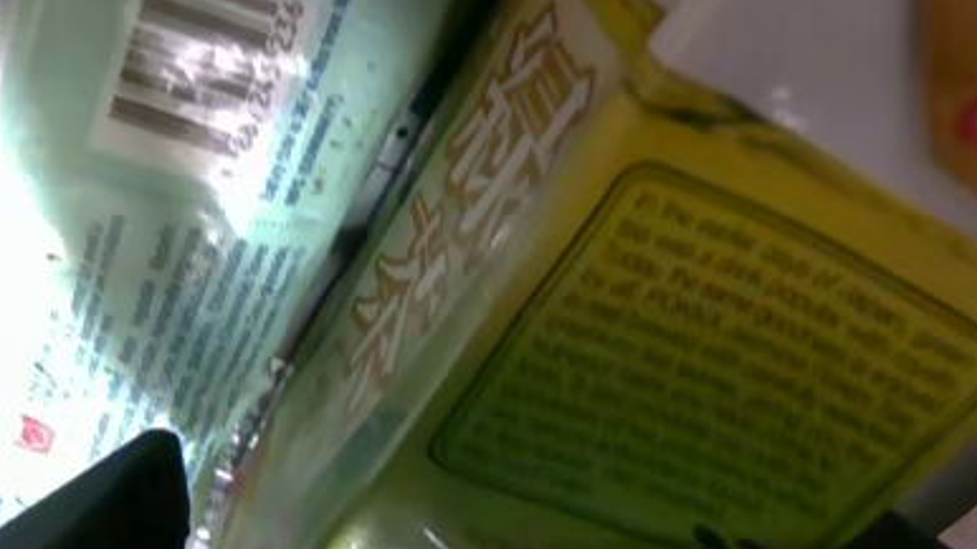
Up-down offset from the TCP line to the carton at pixel (664, 347), per the wrist camera?
[a] 3.8 cm up
[b] 3.8 cm down
=> a
on the wrist cam picture how far up or down is the black barcode at pixel (198, 61) from where the fingers aim
[a] 5.0 cm up
[b] 5.0 cm down
=> a
In order to align with the carton at pixel (664, 347), should the arm translate left or right?
[a] left
[b] right
=> b
lateral delta fingertips to the black barcode at pixel (198, 61)
[a] 2.1 cm to the right
[b] 2.1 cm to the left
=> b
